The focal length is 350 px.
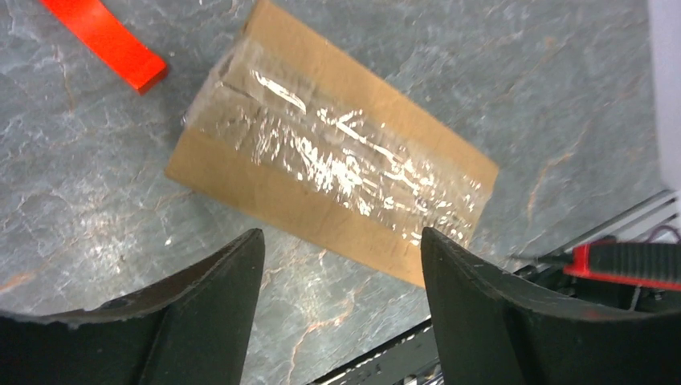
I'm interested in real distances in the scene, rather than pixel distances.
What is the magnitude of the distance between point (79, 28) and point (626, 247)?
12.78 inches

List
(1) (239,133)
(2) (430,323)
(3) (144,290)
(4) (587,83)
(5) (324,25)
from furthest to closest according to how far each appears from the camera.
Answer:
(4) (587,83) → (2) (430,323) → (5) (324,25) → (1) (239,133) → (3) (144,290)

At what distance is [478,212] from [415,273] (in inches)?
2.39

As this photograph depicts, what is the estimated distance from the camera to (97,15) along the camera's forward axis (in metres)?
0.218

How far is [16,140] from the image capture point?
21.3 centimetres

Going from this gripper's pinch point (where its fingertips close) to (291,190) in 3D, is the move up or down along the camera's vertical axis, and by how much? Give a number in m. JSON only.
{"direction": "up", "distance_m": 0.020}

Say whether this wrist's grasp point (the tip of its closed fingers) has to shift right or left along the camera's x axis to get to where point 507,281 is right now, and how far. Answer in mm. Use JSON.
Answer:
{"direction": "right", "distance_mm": 44}

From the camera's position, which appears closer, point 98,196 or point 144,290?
point 144,290

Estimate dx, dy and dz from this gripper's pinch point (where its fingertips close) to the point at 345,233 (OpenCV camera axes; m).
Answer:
(0.002, 0.002, 0.036)

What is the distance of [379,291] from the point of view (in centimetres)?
33.8

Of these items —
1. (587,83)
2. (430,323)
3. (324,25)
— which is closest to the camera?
(324,25)

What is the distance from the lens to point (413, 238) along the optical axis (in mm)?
206

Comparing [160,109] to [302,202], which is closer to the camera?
[302,202]

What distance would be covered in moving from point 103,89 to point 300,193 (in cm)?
16.9

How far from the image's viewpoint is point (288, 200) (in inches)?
6.64

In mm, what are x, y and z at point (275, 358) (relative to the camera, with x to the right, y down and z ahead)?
(-61, 140, 295)

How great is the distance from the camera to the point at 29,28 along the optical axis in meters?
0.213

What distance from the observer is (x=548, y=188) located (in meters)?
0.447

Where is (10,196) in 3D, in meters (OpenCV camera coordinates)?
(-0.208, 0.002, 0.213)

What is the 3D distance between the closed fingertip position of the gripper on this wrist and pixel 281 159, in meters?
0.048

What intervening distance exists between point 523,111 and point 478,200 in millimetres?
252

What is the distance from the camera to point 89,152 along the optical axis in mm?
230

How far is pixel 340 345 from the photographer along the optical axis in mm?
323

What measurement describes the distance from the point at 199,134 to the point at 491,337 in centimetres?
13.3

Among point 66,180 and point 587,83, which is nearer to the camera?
point 66,180

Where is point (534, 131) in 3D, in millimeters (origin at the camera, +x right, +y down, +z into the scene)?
(234, -77, 430)

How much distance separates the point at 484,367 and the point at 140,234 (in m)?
0.243
